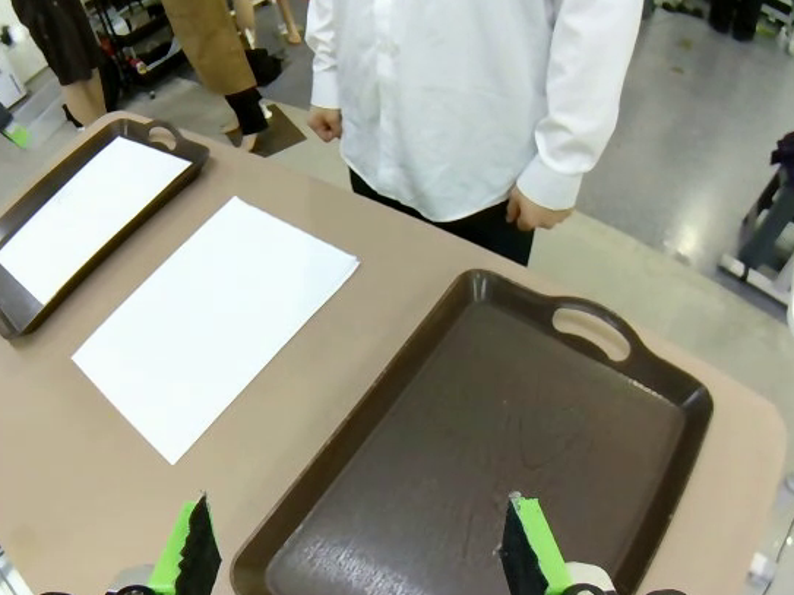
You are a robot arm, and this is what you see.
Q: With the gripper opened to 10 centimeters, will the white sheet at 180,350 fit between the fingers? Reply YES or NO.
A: NO
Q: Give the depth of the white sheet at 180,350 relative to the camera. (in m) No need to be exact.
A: The depth is 0.60 meters.
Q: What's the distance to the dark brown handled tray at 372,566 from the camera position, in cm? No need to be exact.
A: About 43 centimeters.
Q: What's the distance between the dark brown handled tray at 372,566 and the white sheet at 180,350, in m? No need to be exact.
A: Close to 0.33 meters.
